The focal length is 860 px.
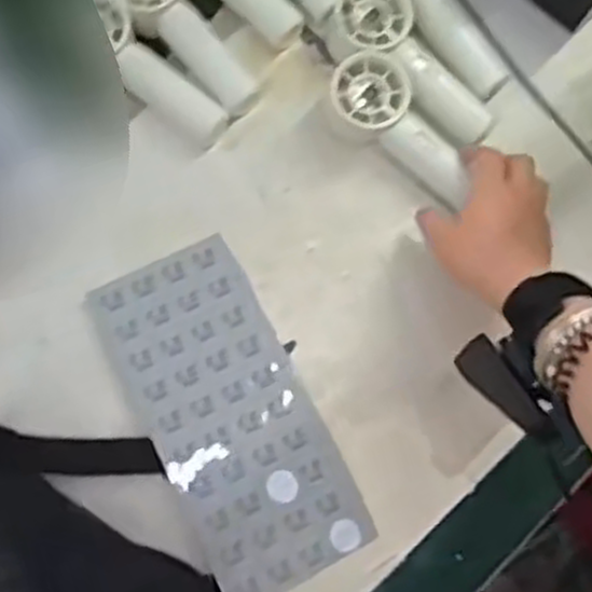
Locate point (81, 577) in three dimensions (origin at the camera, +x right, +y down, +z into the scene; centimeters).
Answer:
(-13.5, 17.6, 53.7)

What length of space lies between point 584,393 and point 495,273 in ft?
0.39

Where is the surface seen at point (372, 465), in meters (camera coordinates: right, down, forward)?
(0.054, 0.120, 0.622)

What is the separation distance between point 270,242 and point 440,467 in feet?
0.67

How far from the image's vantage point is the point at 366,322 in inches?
25.19

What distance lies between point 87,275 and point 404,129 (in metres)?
0.26

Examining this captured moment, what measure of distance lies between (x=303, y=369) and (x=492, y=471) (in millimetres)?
150

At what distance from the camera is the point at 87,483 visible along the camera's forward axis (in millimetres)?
564

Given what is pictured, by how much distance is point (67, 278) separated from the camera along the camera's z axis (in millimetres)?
633

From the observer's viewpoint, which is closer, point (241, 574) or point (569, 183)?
point (241, 574)

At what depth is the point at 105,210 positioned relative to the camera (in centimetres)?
63.5

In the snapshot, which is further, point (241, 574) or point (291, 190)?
point (291, 190)

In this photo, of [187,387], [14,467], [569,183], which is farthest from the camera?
[569,183]

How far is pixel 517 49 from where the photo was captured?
68.1 centimetres

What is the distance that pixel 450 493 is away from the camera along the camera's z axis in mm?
620

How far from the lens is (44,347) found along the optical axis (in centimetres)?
62.5

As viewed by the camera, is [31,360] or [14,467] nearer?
[14,467]

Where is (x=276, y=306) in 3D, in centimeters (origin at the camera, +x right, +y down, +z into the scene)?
(-1.5, 0.8, 63.8)

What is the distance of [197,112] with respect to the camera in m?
0.65

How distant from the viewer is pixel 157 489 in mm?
589

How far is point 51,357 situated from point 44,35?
0.784ft

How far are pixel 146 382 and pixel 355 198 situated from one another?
0.687 feet

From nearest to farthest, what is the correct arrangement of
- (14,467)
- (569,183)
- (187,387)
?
1. (14,467)
2. (187,387)
3. (569,183)
